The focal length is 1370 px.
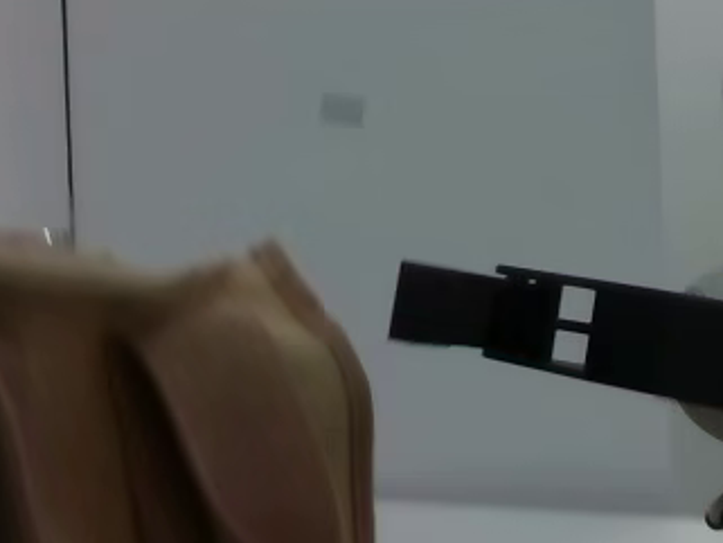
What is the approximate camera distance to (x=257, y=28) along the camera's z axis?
94.5 cm

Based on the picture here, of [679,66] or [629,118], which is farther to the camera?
[679,66]

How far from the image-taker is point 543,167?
0.907 m

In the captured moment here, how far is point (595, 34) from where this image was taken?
0.891 meters

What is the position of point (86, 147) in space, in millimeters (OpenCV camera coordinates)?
(-199, -89, 982)

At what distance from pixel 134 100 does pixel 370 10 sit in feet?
0.604

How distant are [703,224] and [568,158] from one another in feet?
2.516

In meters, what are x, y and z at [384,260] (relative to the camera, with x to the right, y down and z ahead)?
(0.015, -0.008, 0.938)

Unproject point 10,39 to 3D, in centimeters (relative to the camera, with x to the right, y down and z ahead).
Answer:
(-24.0, -15.9, 92.3)

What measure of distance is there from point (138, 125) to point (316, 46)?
0.468 ft

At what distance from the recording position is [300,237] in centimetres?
95.1

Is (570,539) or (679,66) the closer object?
(570,539)

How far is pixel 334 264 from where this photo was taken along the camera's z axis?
0.947 metres

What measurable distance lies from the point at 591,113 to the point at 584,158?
3.0cm

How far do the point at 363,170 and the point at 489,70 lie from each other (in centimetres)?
10.9

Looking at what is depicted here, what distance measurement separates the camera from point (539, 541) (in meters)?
0.865

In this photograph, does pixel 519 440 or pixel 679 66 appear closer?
pixel 519 440

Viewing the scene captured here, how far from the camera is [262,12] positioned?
0.944 m

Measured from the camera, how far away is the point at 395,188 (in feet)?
3.057

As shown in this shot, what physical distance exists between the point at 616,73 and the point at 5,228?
1.382ft

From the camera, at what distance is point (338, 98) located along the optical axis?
3.070 feet
